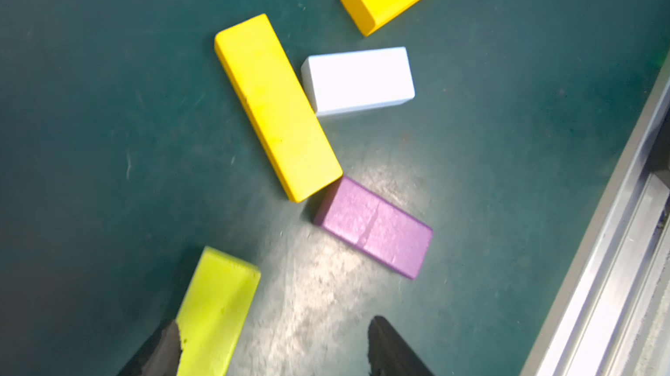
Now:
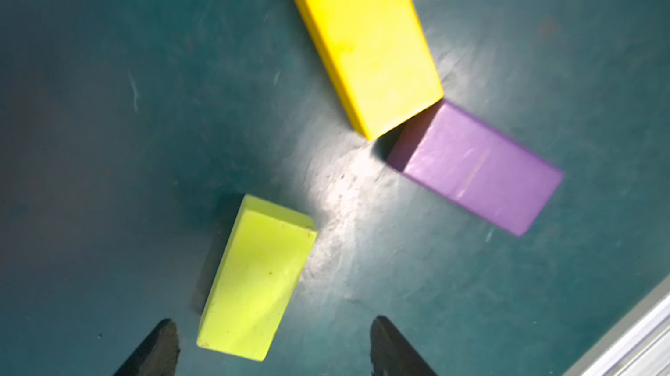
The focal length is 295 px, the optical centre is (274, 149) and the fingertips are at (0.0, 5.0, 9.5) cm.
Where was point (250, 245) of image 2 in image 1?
[207, 285]
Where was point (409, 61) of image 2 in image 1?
[318, 150]
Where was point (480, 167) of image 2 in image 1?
[376, 223]
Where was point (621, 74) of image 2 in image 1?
[458, 167]
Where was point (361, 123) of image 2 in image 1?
[290, 189]
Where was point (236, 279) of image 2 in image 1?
[194, 318]
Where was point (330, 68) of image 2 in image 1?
[269, 153]
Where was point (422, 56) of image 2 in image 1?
[326, 148]
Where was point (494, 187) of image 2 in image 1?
[388, 239]
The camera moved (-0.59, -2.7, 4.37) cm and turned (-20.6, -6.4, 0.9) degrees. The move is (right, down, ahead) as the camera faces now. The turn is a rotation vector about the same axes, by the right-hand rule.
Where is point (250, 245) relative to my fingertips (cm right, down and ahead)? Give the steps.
Same point in image 1: (207, 285)
Lens distortion: small
Without the rotation = (207, 285) rotated by (20.6, 6.4, -0.9) degrees = (247, 170)
Parallax in y = 170 − 245 = -75 px
Pixels from centre = 170 − 149 = 21 px
Depth = (focal length × move down − pixels from centre × move ahead) ÷ parallax = (295 × (-2.7) − 21 × 4.37) ÷ (-75) = (-796.5 − 91.77) ÷ (-75) = -888.27 ÷ (-75) = 11.8 cm
Right of the camera ≈ -1.0 cm
Down from the camera ≈ 3.6 cm
Offset = (right, down, depth) − fingertips = (-1.0, 3.6, 11.8) − (0.0, 5.0, 9.5) = (-1.0, -1.4, 2.3) cm
Between the fingers? no
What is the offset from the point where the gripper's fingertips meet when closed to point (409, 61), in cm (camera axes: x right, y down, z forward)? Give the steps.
Same point in image 1: (318, 150)
Lens distortion: small
Without the rotation = (318, 150) rotated by (20.6, 6.4, -0.9) degrees = (356, 37)
Parallax in x = 356 − 409 = -53 px
Pixels from centre = 356 − 274 = 82 px
Depth = (focal length × move right − pixels from centre × move ahead) ÷ parallax = (295 × (-0.59) − 82 × 4.37) ÷ (-53) = (-174.05 − 358.34) ÷ (-53) = -532.39 ÷ (-53) = 10.0 cm
Right of the camera ≈ 4.6 cm
Down from the camera ≈ -2.8 cm
Offset = (right, down, depth) − fingertips = (4.6, -2.8, 10.0) − (0.0, 5.0, 9.5) = (4.6, -7.8, 0.5) cm
Between the fingers? no
